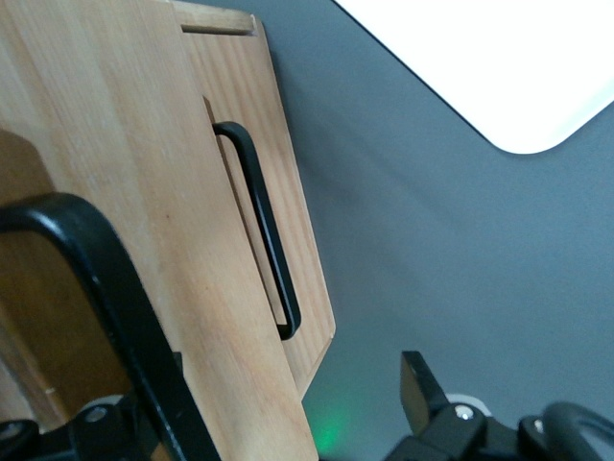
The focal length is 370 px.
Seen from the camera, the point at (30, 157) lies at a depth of 0.111 meters.
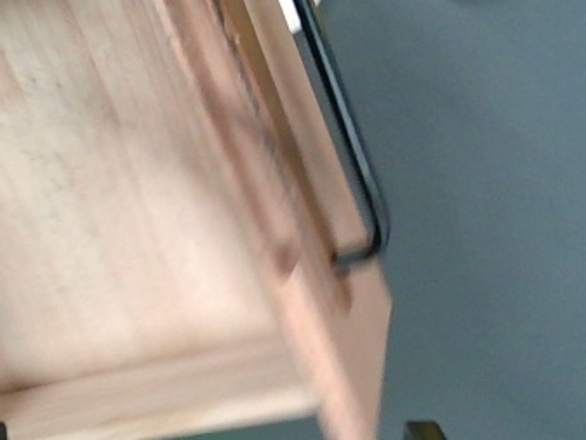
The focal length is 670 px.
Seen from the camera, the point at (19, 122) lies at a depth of 0.364 meters.
